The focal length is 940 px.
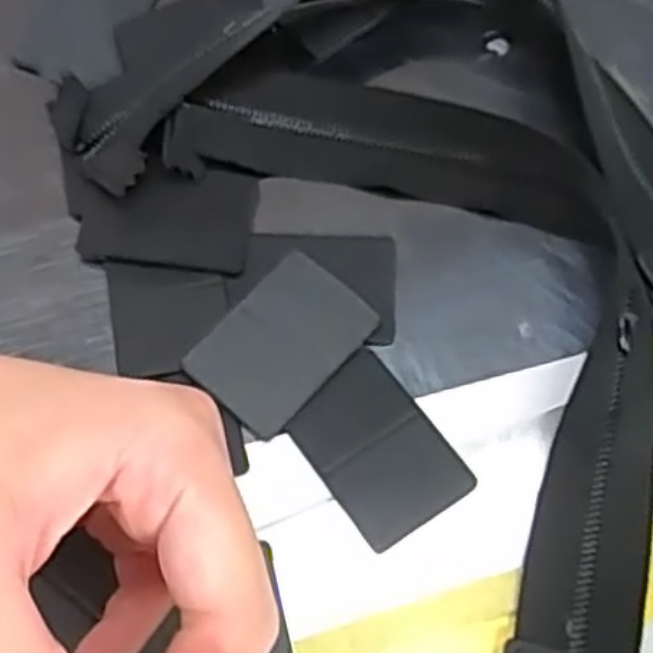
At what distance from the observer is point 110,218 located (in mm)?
293

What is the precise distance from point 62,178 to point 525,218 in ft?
0.482

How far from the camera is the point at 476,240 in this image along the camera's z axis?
0.299 m

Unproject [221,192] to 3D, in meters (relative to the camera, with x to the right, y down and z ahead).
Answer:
(-0.033, -0.042, 0.298)

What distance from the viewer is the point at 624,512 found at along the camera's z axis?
0.260m

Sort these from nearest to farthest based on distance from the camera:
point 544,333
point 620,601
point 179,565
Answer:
point 179,565 < point 620,601 < point 544,333

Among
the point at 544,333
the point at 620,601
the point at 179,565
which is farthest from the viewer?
the point at 544,333

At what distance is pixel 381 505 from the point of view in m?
0.260

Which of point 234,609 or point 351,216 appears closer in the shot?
point 234,609

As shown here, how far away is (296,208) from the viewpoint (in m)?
0.303

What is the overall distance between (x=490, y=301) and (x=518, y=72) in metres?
0.108

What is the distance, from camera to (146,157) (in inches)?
11.52

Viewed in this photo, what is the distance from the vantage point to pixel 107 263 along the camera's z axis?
290 mm

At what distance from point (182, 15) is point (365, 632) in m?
0.207

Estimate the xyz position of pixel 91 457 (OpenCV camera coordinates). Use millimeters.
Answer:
(-45, 25, 174)

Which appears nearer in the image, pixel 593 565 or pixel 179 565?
pixel 179 565

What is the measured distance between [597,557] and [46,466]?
15.3cm

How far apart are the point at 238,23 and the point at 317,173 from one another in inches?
2.18

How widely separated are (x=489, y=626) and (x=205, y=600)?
102 millimetres

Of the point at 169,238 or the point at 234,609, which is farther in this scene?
the point at 169,238

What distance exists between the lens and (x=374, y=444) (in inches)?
10.56

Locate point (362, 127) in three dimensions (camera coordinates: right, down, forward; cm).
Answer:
(1.1, -6.3, 30.8)

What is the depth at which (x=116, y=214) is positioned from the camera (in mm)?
293
